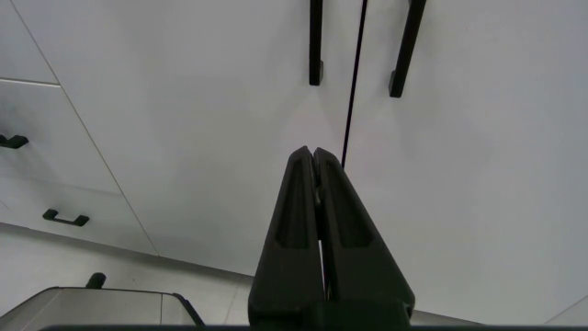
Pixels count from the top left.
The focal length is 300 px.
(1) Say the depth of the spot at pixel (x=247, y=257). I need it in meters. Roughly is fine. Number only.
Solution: 0.58
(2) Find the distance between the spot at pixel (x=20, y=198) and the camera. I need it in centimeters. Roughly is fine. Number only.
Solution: 63
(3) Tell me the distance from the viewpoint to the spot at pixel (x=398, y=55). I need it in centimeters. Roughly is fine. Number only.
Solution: 27
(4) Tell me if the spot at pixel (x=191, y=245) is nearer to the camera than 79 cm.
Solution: Yes.
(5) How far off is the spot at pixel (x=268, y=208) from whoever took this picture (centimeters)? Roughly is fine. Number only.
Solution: 46
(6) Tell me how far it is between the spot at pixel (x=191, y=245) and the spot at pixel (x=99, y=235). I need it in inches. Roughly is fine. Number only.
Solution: 10
